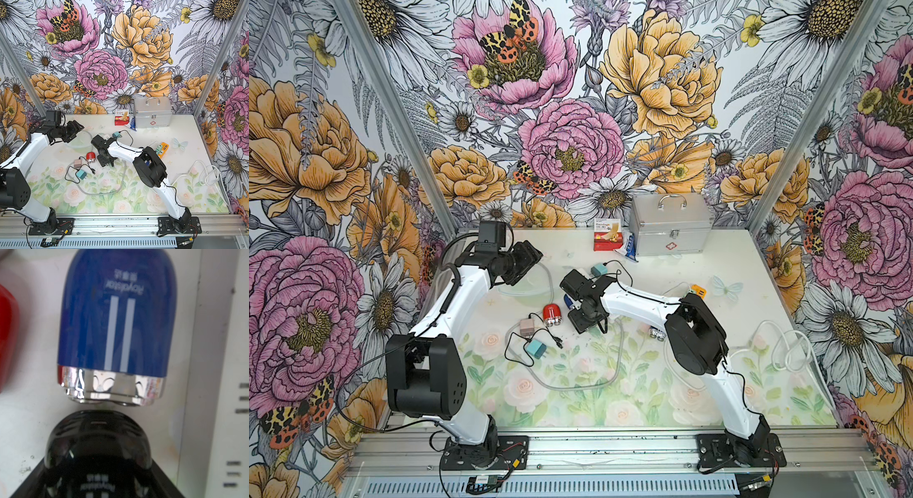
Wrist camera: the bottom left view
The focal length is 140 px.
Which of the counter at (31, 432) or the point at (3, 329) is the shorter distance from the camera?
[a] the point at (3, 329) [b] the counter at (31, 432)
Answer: [a]
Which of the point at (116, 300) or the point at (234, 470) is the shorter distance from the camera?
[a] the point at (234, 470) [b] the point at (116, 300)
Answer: [b]
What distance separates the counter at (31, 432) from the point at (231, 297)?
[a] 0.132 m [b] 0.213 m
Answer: [a]
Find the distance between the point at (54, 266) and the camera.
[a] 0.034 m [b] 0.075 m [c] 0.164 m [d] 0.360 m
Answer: [b]
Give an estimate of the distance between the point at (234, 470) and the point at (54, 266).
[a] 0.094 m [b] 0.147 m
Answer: [b]
